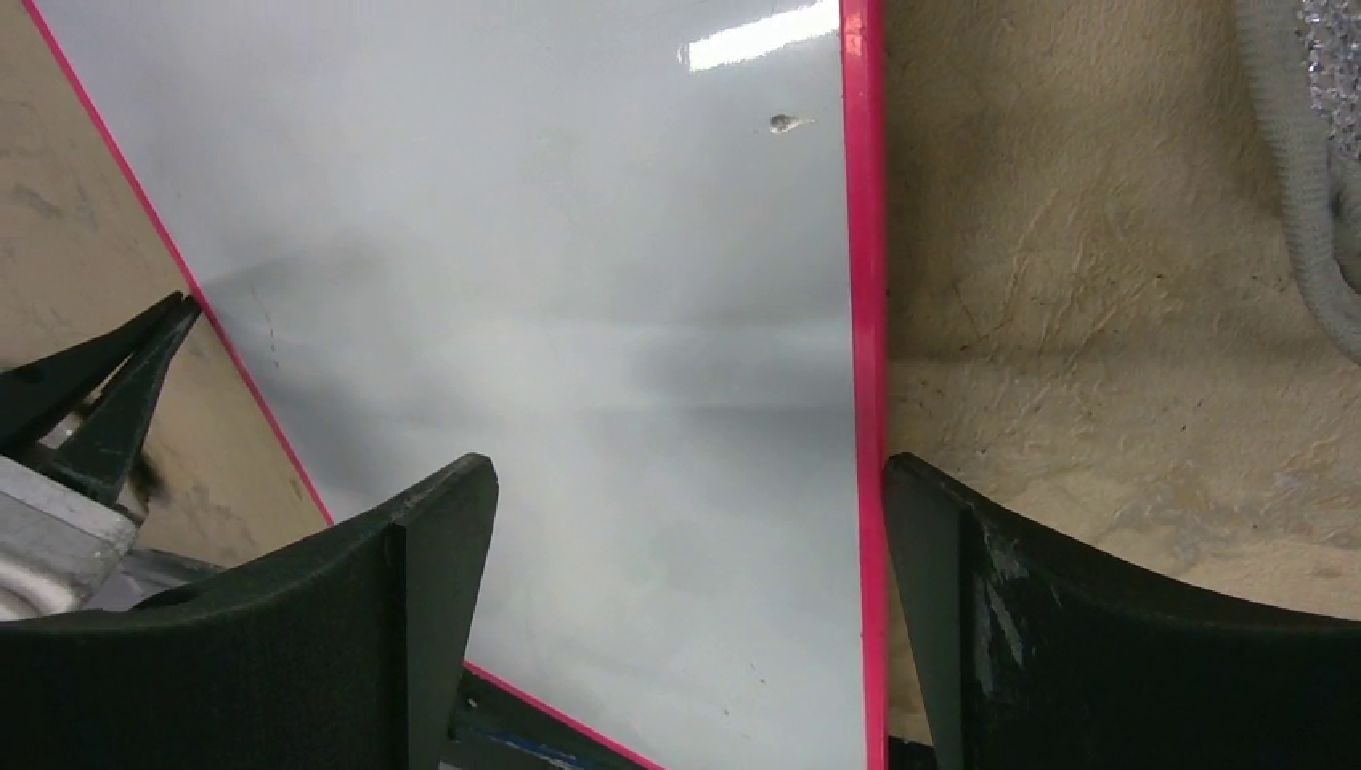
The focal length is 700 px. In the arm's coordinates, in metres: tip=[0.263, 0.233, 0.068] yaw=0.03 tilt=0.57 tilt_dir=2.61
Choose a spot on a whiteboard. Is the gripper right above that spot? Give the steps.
Whiteboard: pixel (498, 199)
Going straight down, the gripper lands at: (772, 413)
Offset right in the image: about -0.083 m
Offset up in the image: about 0.047 m
Image right, in the arm's axes = (cos(yaw), sin(yaw)) = (cos(0.03), sin(0.03)) = (1.000, 0.030)
Image up, in the arm's axes = (-sin(yaw), cos(yaw)) = (-0.030, 1.000)
Move = offset right * image right + offset up * image up = -0.083 * (1.000, 0.030) + 0.047 * (-0.030, 1.000) = (-0.084, 0.045) m
Goal = tip + move = (0.263, 0.233) + (-0.084, 0.045) = (0.179, 0.278) m
Length of the move = sqrt((-0.084)^2 + 0.045^2) = 0.095 m
Lined up (within 0.02 m)? 0.095 >= 0.02, so no
